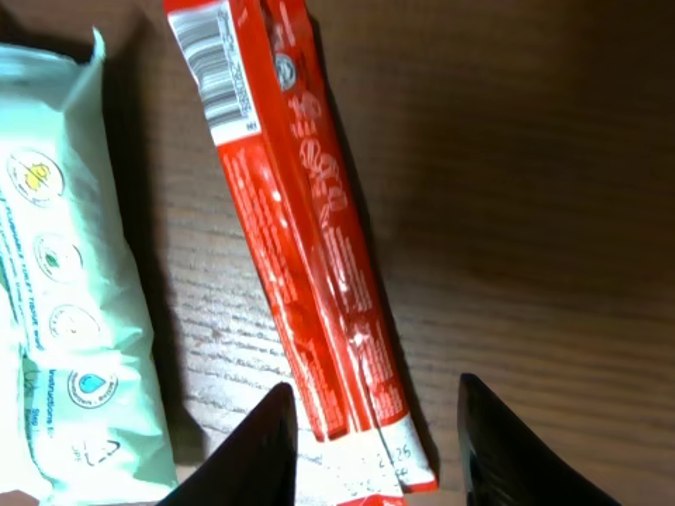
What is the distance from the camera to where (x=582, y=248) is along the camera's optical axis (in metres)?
0.118

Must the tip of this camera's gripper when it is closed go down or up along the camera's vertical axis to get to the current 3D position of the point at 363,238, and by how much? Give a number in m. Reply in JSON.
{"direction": "up", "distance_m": 0.038}

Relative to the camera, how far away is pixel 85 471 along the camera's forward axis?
12.6 cm

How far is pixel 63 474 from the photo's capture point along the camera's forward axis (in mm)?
126

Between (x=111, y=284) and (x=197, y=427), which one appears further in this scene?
(x=197, y=427)

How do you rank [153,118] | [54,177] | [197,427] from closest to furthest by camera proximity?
[54,177]
[153,118]
[197,427]

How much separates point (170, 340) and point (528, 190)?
110 millimetres

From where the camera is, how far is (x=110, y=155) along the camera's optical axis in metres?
0.127

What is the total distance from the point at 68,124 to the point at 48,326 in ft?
0.168

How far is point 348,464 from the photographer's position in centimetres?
13.3

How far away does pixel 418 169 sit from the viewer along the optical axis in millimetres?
118

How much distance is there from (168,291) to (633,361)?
0.134m

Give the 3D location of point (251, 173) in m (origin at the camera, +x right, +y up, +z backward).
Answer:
(-0.021, 0.020, -0.116)

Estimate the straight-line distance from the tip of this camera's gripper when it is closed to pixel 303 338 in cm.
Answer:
3.5

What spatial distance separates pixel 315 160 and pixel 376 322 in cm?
4.6

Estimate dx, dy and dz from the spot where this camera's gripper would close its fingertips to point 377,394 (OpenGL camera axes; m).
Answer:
(0.006, -0.005, -0.032)

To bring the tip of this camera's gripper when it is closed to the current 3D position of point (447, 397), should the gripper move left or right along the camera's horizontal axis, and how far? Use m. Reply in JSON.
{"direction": "right", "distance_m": 0.027}

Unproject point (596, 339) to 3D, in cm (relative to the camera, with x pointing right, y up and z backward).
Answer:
(7.3, -2.4, -12.3)

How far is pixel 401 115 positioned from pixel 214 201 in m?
0.055

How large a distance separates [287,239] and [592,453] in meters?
0.109

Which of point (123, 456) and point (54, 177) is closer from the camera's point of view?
point (54, 177)

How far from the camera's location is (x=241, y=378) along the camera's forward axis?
138mm

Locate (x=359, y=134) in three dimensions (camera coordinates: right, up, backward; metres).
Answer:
(0.006, 0.031, -0.118)

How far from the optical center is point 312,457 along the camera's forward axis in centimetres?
14.1

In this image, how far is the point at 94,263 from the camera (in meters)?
0.113

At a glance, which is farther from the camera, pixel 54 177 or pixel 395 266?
pixel 395 266

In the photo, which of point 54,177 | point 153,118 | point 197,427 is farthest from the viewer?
point 197,427
